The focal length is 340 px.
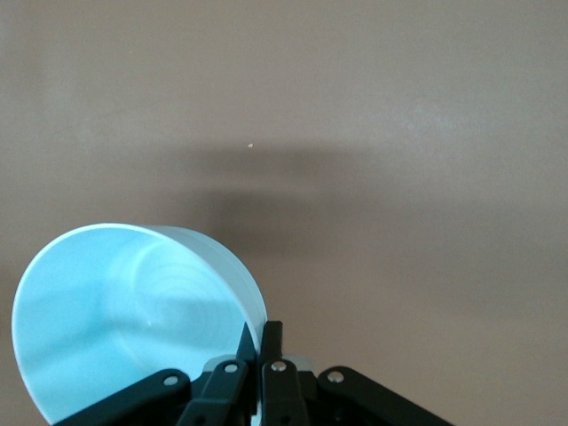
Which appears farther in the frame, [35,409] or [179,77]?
[35,409]

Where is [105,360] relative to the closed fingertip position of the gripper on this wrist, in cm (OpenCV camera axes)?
(-8.2, 1.6, 1.1)

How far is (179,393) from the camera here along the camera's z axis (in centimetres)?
10.6

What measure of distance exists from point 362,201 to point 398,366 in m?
0.194

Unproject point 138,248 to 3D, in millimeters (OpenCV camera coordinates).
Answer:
(-76, 18, 176)

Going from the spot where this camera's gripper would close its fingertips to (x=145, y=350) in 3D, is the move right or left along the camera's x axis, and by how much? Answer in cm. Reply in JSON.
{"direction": "left", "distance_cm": 6.5}

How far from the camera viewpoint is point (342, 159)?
35.7 centimetres

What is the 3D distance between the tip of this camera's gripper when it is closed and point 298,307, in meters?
0.239

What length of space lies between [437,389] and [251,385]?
34.4 cm

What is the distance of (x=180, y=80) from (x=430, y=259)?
331 millimetres

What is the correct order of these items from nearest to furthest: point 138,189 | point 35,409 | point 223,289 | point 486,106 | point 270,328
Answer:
point 270,328 < point 223,289 < point 486,106 < point 138,189 < point 35,409

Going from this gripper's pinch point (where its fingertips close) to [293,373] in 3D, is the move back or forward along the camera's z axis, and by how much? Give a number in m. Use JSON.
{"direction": "back", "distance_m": 0.050}

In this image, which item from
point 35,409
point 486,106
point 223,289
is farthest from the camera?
point 35,409

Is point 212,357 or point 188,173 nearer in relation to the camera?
point 212,357

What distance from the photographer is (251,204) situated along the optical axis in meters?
0.386

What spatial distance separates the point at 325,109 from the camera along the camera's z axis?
35.2 centimetres

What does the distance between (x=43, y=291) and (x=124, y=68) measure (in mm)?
318

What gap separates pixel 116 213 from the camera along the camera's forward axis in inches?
16.62

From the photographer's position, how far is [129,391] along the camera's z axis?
4.12 inches

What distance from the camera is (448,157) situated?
0.337 metres

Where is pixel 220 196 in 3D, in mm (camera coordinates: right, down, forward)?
(-75, -20, 391)

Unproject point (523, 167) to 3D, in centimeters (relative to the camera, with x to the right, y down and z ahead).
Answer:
(22.7, -4.5, 32.6)

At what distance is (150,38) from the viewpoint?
37.3 cm

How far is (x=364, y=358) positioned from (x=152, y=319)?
0.936ft

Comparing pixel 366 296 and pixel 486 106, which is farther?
pixel 366 296

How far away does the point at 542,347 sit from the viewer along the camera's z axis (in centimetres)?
35.3

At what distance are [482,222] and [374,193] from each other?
11.0 centimetres
